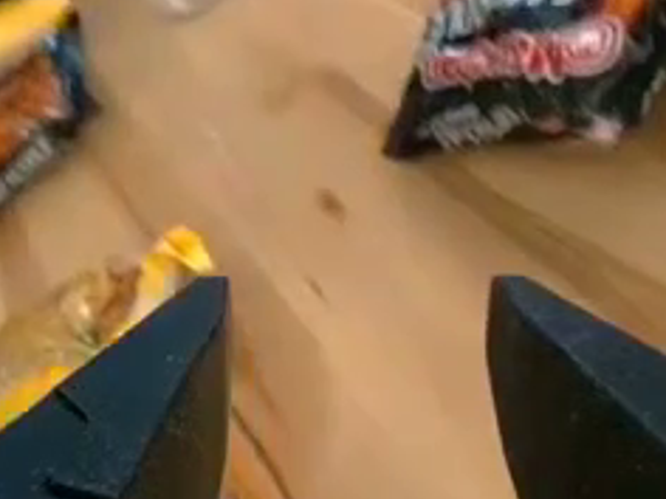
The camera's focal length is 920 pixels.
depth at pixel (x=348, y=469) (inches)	12.3
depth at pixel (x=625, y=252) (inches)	11.9
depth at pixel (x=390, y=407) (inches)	12.4
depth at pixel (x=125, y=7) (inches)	22.4
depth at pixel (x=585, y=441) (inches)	3.2
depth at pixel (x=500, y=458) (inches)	11.4
